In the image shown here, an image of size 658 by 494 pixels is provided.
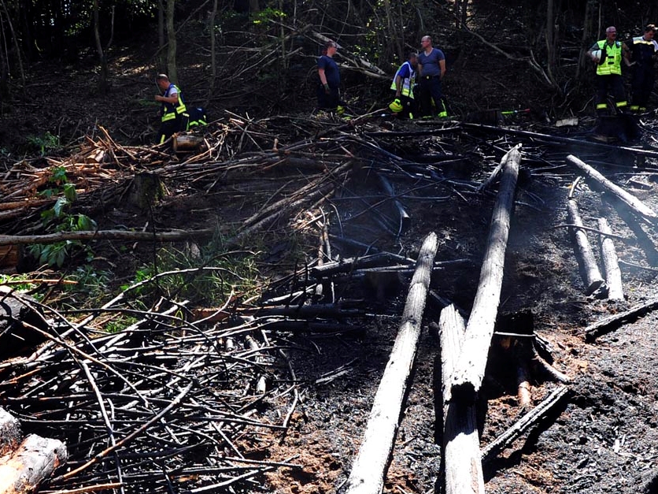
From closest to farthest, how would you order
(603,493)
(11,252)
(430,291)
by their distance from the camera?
1. (603,493)
2. (430,291)
3. (11,252)

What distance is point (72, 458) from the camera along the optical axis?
12.2 ft

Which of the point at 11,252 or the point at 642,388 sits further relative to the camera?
the point at 11,252

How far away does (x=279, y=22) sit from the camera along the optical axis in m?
14.6

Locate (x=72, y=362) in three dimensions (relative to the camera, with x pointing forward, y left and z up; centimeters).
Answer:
(427, 163, -74)

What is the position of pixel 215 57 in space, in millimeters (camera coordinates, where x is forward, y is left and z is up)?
(15922, 2711, 4506)

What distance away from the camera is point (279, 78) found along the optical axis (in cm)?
1498

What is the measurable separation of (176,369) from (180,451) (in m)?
1.04

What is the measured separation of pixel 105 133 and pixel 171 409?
288 inches

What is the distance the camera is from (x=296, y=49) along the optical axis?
15.6 meters

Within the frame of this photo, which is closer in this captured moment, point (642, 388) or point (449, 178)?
point (642, 388)

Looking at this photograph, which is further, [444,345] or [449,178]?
[449,178]

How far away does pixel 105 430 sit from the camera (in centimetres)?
382

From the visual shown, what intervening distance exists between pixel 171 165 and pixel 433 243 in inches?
183

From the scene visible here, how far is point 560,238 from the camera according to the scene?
23.1 feet

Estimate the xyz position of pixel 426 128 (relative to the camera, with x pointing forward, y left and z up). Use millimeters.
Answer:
(10854, -1599, 1925)

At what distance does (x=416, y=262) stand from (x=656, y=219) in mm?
2939

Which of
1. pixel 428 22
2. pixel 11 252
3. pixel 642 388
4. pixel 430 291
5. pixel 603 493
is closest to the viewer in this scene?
pixel 603 493

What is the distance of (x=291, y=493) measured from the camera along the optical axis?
3.75 meters

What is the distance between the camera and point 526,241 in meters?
7.00

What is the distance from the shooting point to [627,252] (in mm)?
6748

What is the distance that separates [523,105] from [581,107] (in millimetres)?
1191

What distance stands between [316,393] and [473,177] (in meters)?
4.82
